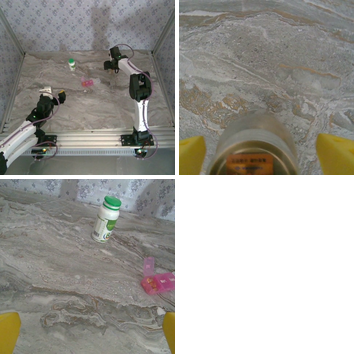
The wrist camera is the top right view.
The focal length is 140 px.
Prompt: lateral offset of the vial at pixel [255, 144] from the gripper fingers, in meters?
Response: 0.003 m left.

